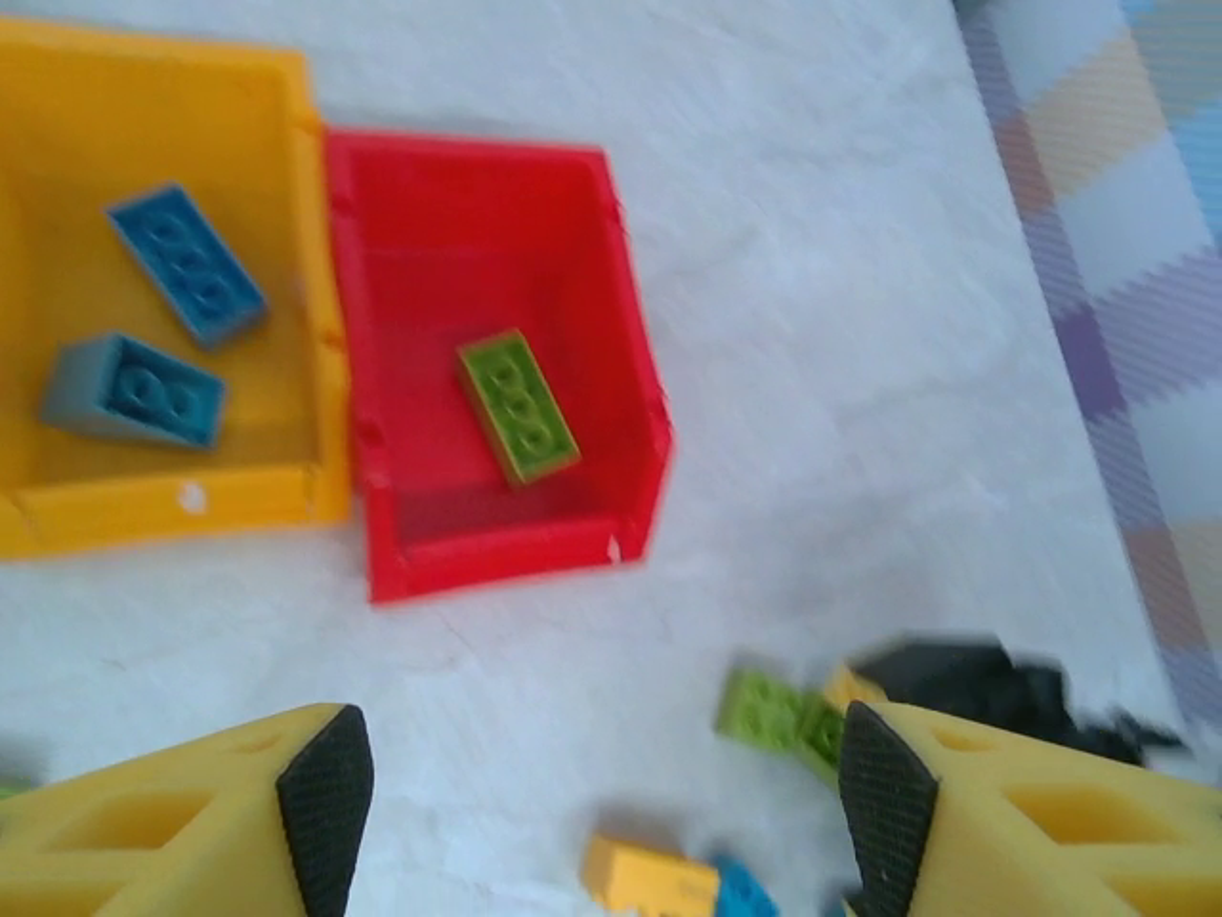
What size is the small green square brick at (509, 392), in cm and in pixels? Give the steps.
True size ≈ 6.7 cm
Edge pixels: (485, 339), (547, 472)
Apparent size = sqrt((547 - 485)^2 + (472 - 339)^2) = 147 px
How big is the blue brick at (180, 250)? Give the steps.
True size ≈ 6.6 cm
Edge pixels: (143, 197), (238, 331)
Apparent size = sqrt((238 - 143)^2 + (331 - 197)^2) = 164 px
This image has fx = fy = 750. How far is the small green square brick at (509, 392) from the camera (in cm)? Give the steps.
Distance = focal length * true size / apparent size = 750 * 6.7 / 147 = 34.2 cm
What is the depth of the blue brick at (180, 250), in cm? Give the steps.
Distance = focal length * true size / apparent size = 750 * 6.6 / 164 = 30.2 cm
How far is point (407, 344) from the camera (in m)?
0.350
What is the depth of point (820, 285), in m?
0.460
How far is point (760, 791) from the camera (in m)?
0.358
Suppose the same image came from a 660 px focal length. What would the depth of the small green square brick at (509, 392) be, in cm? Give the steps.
Distance = focal length * true size / apparent size = 660 * 6.7 / 147 = 30.1 cm
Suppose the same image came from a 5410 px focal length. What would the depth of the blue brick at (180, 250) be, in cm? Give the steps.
Distance = focal length * true size / apparent size = 5410 * 6.6 / 164 = 217.7 cm
